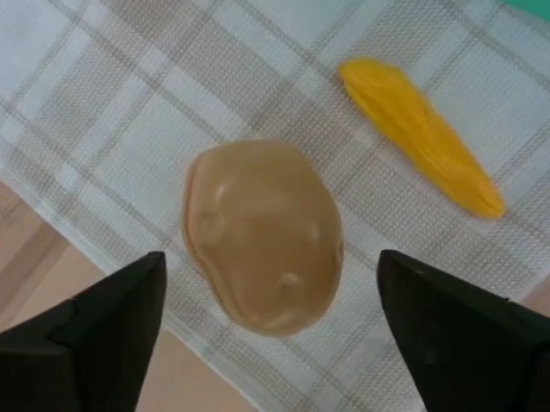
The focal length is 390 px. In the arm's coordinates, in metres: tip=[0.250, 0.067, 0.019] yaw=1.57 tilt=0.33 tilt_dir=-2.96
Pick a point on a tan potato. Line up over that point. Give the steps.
Tan potato: pixel (262, 229)
Where the gripper would land: (263, 268)
Error right in the image ≈ 0.000 m
Error up in the image ≈ 0.012 m
Image right, in the arm's axes = (cos(yaw), sin(yaw)) = (cos(1.57), sin(1.57)) = (0.001, 1.000)
Image up, in the arm's axes = (-sin(yaw), cos(yaw)) = (-1.000, 0.001)
Move = error right × image right + error up × image up = 0.000 × (0.001, 1.000) + 0.012 × (-1.000, 0.001) = (-0.012, 0.000) m
Target = tip + move = (0.250, 0.067) + (-0.012, 0.000) = (0.238, 0.067) m
Distance to move = √((-0.012)² + 0.000²) = 0.012 m
Lined up before moving (within 0.02 m)? 0.012 < 0.02, so yes
